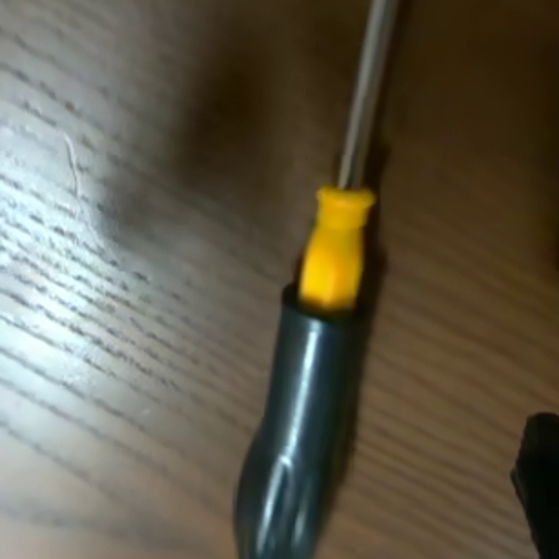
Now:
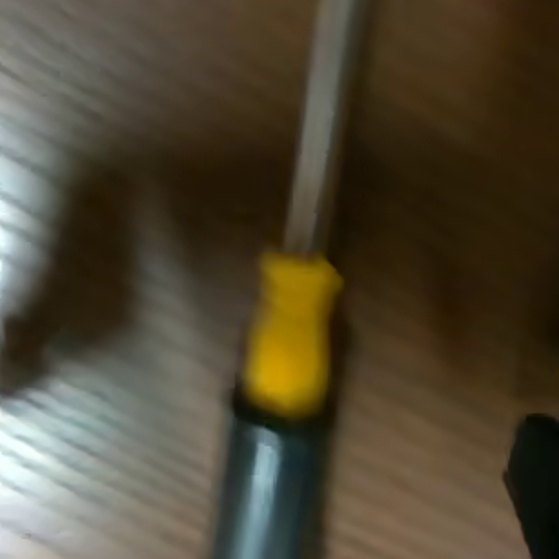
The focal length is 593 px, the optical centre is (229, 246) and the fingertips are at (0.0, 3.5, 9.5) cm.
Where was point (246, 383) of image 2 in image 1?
[297, 287]
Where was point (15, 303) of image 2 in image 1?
[108, 217]
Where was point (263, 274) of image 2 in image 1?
[317, 201]
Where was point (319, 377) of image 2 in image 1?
[357, 282]
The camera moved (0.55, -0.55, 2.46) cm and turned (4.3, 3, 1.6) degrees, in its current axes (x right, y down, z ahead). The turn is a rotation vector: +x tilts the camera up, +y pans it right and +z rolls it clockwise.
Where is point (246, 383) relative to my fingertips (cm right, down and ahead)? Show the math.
In image 1: (297, 287)
Lens distortion: small
Without the rotation = (297, 287) rotated by (-4.3, -3, -1.6) degrees = (268, 330)
Shift in y = 330 − 383 = -53 px
Pixels from centre = 330 − 246 = 84 px
Depth = (focal length × move down − pixels from centre × move ahead) ÷ shift = (593 × (-0.55) − 84 × 2.46) ÷ (-53) = (-326.15 − 206.64) ÷ (-53) = -532.79 ÷ (-53) = 10.1 cm
Right of the camera = (x − centre x) × depth ÷ focal length = (246 − 229) × 10.1 ÷ 593 = 0.3 cm
Down from the camera = (y − centre y) × depth ÷ focal length = (383 − 246) × 10.1 ÷ 593 = 2.3 cm
Offset = (right, down, depth) − fingertips = (0.3, 2.3, 10.1) − (0.0, 3.5, 9.5) = (0.3, -1.2, 0.6) cm
If I closed now, would that point be between the fingertips? maybe
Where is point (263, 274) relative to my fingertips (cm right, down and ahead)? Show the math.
In image 1: (317, 201)
Lens distortion: small
Without the rotation = (317, 201) rotated by (-4.3, -3, -1.6) degrees = (285, 244)
Shift in y = 244 − 274 = -30 px
Pixels from centre = 244 − 246 = -2 px
Depth = (focal length × move down − pixels from centre × move ahead) ÷ shift = (593 × (-0.55) − (-2) × 2.46) ÷ (-30) = (-326.15 − (-4.92)) ÷ (-30) = -321.23 ÷ (-30) = 10.7 cm
Right of the camera = (x − centre x) × depth ÷ focal length = (263 − 229) × 10.7 ÷ 593 = 0.6 cm
Down from the camera = (y − centre y) × depth ÷ focal length = (274 − 246) × 10.7 ÷ 593 = 0.5 cm
Offset = (right, down, depth) − fingertips = (0.6, 0.5, 10.7) − (0.0, 3.5, 9.5) = (0.6, -3.0, 1.2) cm
If I closed now, would that point be between the fingertips? no
